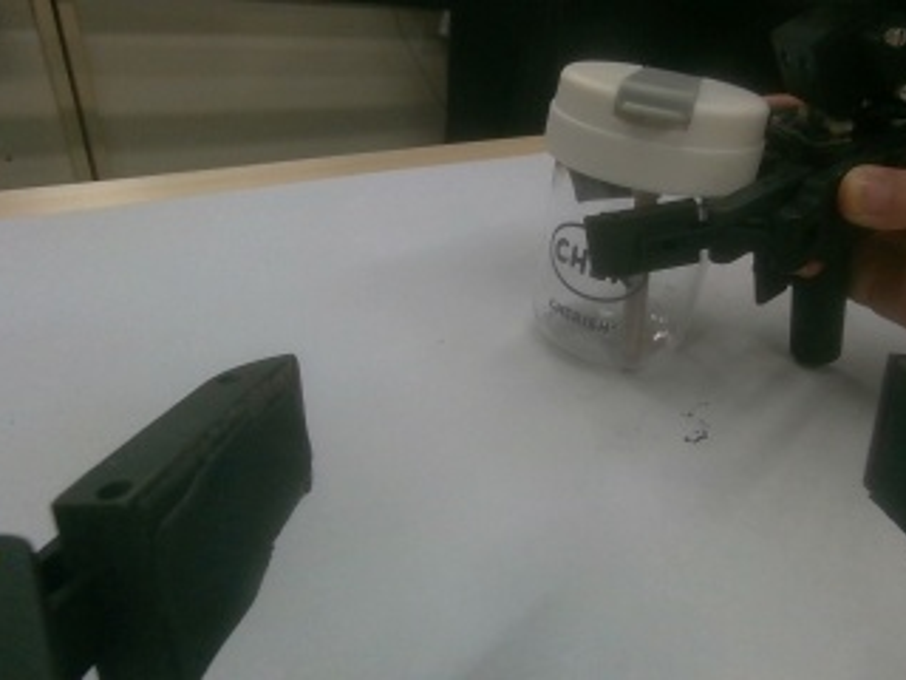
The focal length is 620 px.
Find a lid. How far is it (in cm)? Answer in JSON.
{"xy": [658, 131], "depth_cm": 21.1}
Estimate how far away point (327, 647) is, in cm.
14.9
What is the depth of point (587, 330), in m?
0.26
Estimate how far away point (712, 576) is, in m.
0.18
